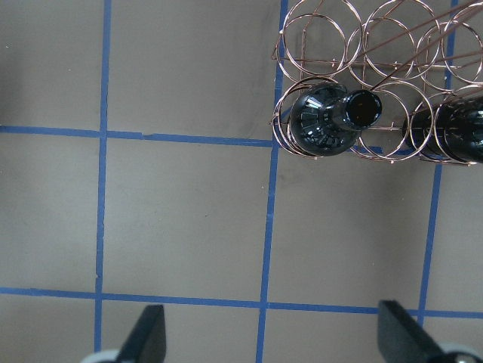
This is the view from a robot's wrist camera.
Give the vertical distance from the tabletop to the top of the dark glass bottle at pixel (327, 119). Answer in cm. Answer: 25.7
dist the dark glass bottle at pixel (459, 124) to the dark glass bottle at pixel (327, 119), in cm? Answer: 16.0
